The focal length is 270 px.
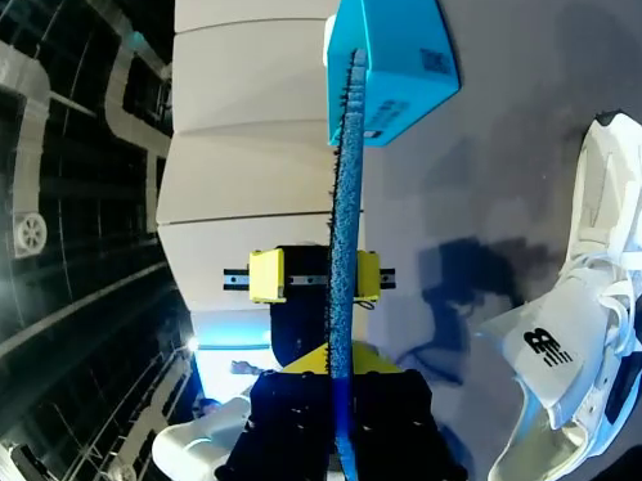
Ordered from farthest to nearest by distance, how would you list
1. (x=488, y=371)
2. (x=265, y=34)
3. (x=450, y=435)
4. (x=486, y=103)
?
(x=265, y=34) → (x=450, y=435) → (x=488, y=371) → (x=486, y=103)

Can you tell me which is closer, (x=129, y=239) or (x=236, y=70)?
(x=236, y=70)

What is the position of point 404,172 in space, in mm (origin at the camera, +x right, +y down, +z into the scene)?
(179, -147, 553)

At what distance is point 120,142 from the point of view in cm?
396.2

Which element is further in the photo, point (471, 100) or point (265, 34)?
point (265, 34)

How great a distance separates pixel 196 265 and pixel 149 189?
4669 mm

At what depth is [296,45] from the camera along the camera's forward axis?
1.54m

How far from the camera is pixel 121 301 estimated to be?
4237mm

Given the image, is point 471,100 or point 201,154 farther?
point 201,154

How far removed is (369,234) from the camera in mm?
844

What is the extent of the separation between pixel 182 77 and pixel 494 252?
83.18 inches

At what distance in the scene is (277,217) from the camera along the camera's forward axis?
160.2 cm

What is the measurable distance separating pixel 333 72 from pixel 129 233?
557.6 cm

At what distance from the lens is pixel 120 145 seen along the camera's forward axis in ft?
13.08

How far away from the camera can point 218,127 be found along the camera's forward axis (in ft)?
5.72

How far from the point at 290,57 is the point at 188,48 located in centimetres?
76.8

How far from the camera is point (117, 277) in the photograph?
4.20 m

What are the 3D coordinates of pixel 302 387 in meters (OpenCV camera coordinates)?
(-0.006, 0.042, 0.069)

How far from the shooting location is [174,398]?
5.36 m

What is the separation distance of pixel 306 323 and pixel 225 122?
1916mm

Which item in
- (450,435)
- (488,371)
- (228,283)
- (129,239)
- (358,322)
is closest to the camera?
(228,283)

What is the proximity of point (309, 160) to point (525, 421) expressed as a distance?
1710mm

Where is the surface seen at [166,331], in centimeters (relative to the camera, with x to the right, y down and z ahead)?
(-379.5, 215.9, 555.9)
